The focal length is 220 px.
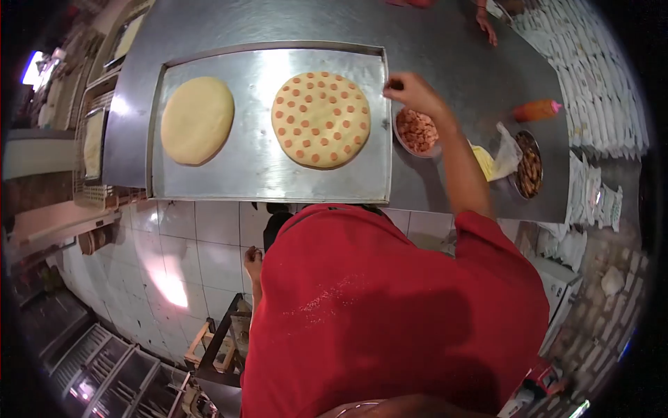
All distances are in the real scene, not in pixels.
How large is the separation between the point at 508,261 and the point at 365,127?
0.429m

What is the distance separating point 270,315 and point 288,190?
345mm

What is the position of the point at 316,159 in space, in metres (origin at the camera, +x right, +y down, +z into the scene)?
(-0.027, -0.104, 0.495)

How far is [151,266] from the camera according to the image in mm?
1414

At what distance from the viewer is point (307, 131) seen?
1.576 ft

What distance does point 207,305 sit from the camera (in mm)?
1496

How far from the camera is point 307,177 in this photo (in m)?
0.534

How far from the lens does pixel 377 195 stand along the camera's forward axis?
1.785 ft

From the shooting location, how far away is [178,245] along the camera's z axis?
139.6 centimetres

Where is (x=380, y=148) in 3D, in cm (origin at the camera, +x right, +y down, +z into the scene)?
(13.3, -14.2, 53.0)

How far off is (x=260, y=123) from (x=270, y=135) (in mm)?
43

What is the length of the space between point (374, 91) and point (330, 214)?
366mm

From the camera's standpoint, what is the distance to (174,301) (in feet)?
4.883

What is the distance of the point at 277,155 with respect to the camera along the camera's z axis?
1.743ft

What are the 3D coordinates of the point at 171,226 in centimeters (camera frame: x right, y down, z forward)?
(-123.6, 17.6, 135.5)

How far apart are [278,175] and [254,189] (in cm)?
7.5

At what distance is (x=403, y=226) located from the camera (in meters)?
1.456

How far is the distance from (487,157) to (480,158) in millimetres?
35
